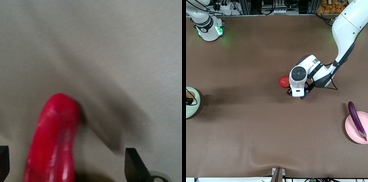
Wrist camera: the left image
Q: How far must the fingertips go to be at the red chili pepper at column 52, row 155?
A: The separation between the fingertips and the red chili pepper at column 52, row 155 measures 1.4 inches.
